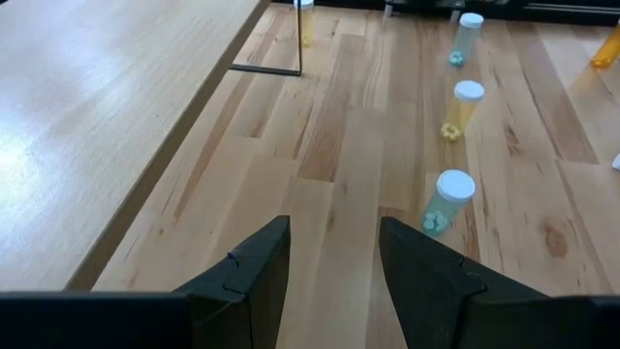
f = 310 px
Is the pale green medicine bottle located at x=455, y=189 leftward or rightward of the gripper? right
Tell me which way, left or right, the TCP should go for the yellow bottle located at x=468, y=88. right
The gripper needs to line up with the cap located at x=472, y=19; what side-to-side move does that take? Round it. right: 19 cm
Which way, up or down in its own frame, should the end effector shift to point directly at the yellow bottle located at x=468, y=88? up
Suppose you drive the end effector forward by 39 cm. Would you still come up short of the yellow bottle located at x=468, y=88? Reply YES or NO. NO
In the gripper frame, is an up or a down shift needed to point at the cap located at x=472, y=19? up
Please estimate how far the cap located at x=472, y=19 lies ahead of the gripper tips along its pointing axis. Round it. 34 cm
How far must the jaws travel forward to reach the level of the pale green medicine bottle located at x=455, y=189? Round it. 12 cm
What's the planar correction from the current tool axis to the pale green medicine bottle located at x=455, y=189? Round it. right: 10 cm and down: 3 cm
